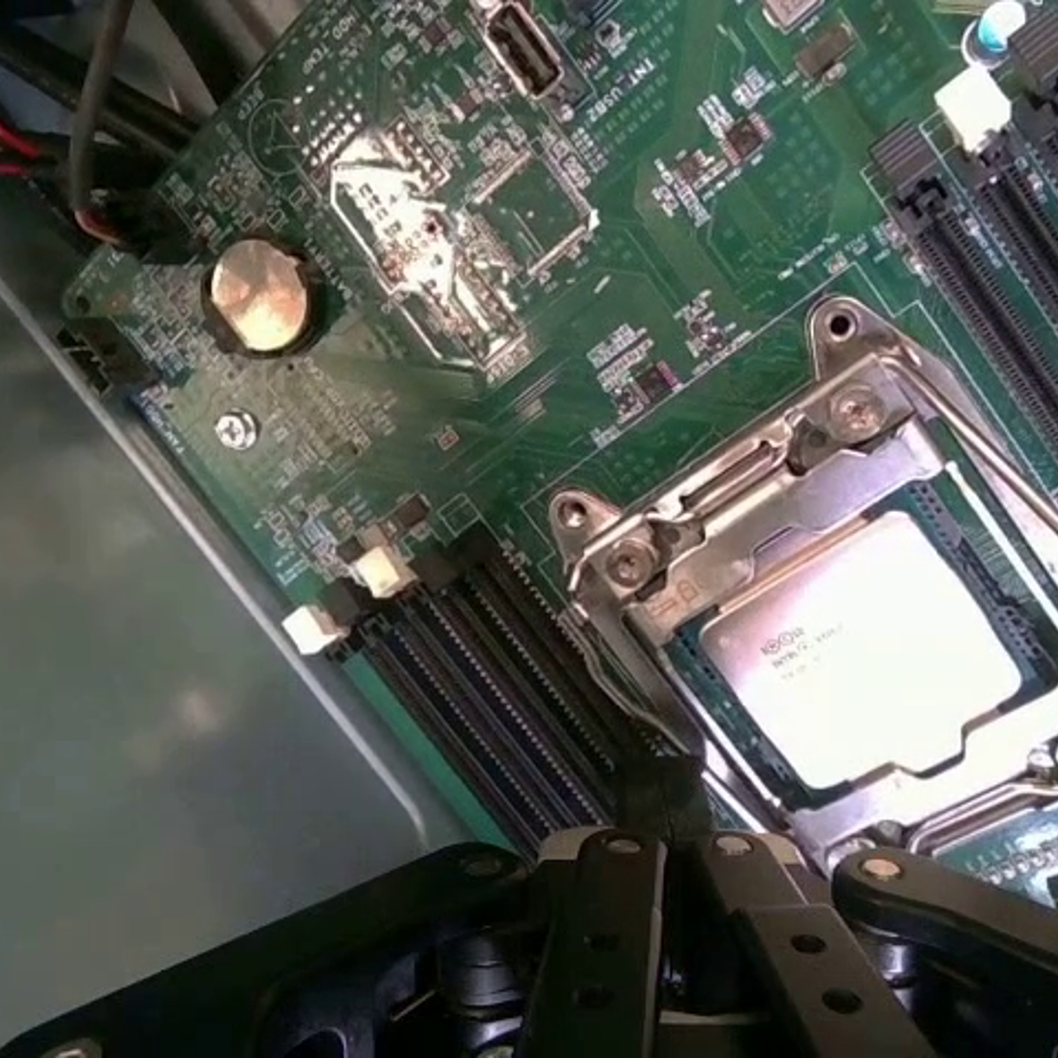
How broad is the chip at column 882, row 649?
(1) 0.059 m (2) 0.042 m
(2)

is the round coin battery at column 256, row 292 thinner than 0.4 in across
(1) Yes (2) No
(2)

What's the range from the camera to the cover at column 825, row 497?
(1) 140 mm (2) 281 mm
(1)

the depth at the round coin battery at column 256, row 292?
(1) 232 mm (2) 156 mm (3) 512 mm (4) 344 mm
(2)

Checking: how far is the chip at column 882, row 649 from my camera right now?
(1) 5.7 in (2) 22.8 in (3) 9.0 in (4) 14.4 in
(1)

